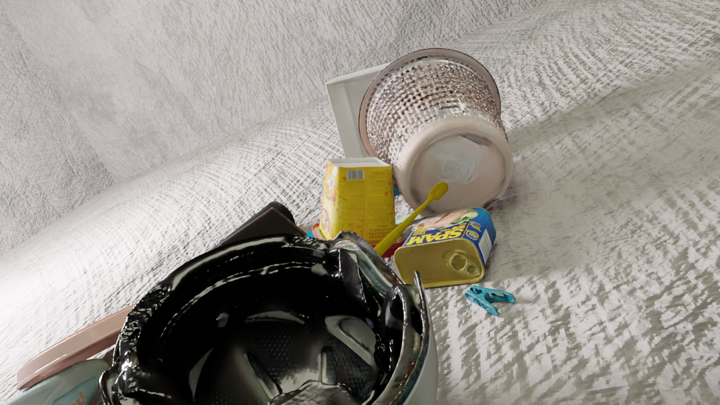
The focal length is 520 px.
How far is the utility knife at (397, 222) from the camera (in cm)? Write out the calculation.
Opposite edges: (310, 230), (419, 219)
True span parallel to the image plane ≈ 17.3 cm
Apparent span = √((419 − 310)² + (230 − 219)²) = 110 px
Depth = focal length × true span / apparent span = 520 × 17.3 / 110 = 81.8 cm
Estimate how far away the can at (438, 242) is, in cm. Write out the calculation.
Opposite edges: (396, 250), (491, 250)
True span parallel to the image plane ≈ 11.1 cm
Apparent span = 491 − 396 = 95 px
Depth = focal length × true span / apparent span = 520 × 11.1 / 95 = 60.8 cm
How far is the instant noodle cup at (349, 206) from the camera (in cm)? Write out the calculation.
Opposite edges: (372, 157), (372, 244)
True span parallel to the image plane ≈ 12.0 cm
Apparent span = 244 − 157 = 87 px
Depth = focal length × true span / apparent span = 520 × 12.0 / 87 = 71.7 cm
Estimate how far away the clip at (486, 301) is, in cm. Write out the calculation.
Opposite edges: (467, 289), (513, 303)
True span parallel to the image plane ≈ 4.8 cm
Apparent span = √((513 − 467)² + (303 − 289)²) = 48 px
Depth = focal length × true span / apparent span = 520 × 4.8 / 48 = 52.0 cm
